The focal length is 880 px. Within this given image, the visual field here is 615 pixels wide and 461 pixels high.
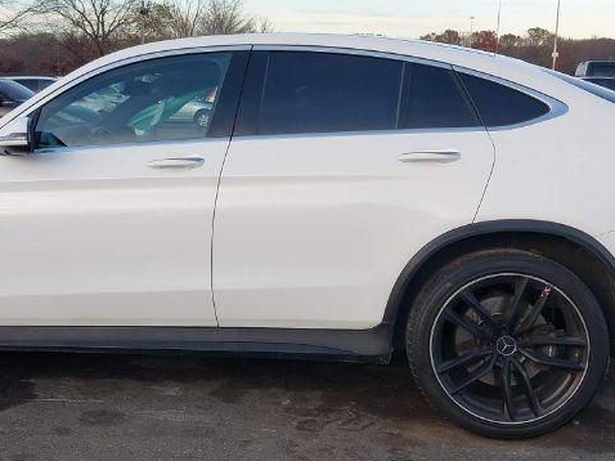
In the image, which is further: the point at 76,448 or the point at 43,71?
the point at 43,71

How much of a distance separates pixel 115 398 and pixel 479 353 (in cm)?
180

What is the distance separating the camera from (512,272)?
12.7ft

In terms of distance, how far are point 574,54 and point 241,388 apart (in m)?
66.2

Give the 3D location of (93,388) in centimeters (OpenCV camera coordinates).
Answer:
(-112, 82, 451)

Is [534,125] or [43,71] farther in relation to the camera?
[43,71]

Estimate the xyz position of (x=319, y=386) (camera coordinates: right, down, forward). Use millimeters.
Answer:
(62, 822, 4644)

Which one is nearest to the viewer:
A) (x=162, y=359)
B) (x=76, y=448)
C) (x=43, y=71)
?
(x=76, y=448)

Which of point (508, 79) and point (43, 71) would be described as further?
point (43, 71)

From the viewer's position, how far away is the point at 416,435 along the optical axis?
4.05 meters

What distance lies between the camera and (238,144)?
13.1 feet

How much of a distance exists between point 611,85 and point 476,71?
65.4 feet

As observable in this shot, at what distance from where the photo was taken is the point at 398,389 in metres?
4.65

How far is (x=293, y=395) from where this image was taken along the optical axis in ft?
14.7

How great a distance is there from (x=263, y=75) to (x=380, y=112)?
1.88 feet

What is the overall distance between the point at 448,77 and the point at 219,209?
1.20 m

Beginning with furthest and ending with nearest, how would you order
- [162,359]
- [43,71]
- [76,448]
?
[43,71], [162,359], [76,448]

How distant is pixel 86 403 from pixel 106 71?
5.36 feet

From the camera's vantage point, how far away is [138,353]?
4.15m

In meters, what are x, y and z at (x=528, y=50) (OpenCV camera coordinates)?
(14.30, -11.69, 59.25)

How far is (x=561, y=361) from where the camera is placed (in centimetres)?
396

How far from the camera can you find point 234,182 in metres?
3.92

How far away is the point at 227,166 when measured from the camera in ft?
12.9
